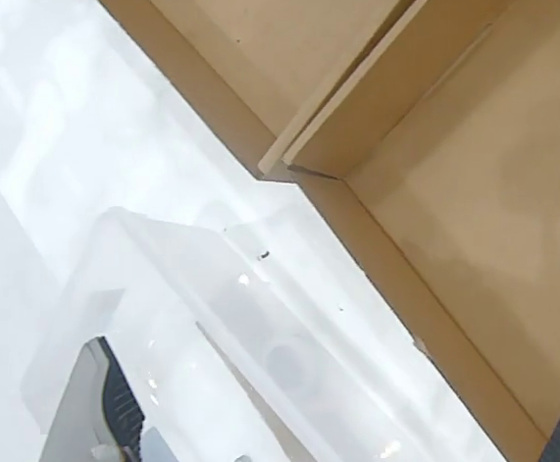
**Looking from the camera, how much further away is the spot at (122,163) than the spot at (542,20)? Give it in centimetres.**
19.4 cm

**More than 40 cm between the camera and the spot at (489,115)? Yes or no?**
No

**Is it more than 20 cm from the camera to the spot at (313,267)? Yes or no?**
Yes

